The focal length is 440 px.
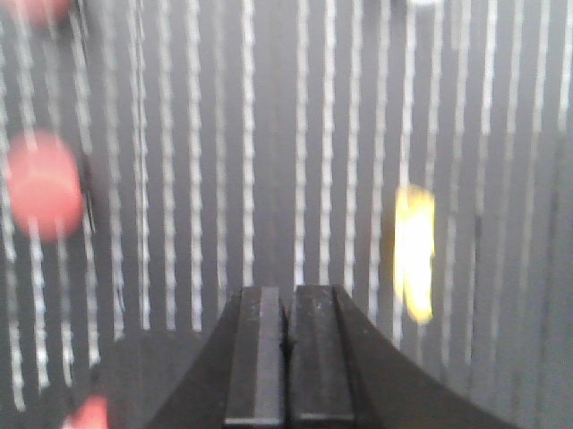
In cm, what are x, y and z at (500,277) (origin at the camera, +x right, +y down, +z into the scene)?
(14.2, 5.1, 29.6)

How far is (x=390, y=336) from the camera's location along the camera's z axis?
0.29m

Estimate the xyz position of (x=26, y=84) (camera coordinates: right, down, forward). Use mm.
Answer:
(-154, -69, 265)

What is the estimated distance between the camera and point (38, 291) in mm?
278

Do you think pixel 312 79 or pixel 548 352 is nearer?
pixel 312 79

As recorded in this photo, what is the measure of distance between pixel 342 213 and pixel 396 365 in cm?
20.8

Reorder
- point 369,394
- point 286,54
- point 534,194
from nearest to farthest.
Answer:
1. point 369,394
2. point 286,54
3. point 534,194

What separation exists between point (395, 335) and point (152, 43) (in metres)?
0.24

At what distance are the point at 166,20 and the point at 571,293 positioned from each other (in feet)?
1.04

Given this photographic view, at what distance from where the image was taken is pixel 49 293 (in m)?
0.28

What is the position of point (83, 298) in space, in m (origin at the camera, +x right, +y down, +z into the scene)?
(-0.127, 0.061, 0.280)

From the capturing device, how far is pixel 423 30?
273 millimetres

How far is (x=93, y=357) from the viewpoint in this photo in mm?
285

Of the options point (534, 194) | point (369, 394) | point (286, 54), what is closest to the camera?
point (369, 394)

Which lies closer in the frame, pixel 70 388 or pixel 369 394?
pixel 369 394

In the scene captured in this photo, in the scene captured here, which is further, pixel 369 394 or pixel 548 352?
pixel 548 352

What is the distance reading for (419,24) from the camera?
0.894ft

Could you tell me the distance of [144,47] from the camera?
264mm

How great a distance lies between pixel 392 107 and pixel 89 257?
21.0cm

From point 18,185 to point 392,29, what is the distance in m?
0.24

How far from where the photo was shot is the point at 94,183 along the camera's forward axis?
27.2 cm

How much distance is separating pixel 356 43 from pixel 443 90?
62 mm

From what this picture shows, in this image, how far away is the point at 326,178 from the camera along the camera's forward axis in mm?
278
